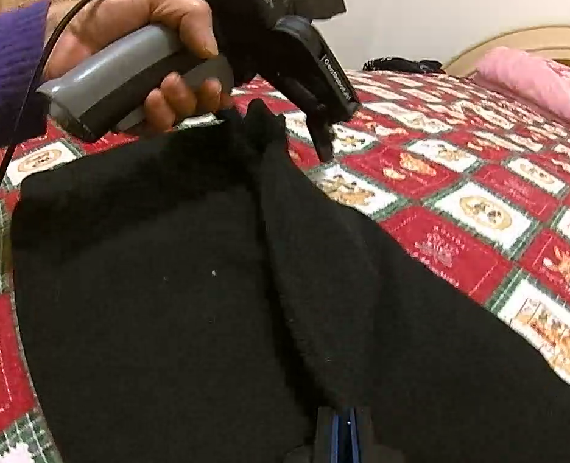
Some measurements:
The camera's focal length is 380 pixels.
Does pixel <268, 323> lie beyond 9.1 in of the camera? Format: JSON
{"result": false}
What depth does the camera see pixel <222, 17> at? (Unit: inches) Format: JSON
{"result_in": 6.9}
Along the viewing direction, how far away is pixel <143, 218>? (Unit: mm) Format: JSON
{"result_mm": 214}
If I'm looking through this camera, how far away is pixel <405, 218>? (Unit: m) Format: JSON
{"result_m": 0.269}
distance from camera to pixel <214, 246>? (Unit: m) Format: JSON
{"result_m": 0.195}
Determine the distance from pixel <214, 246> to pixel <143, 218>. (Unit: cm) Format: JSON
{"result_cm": 5.4}
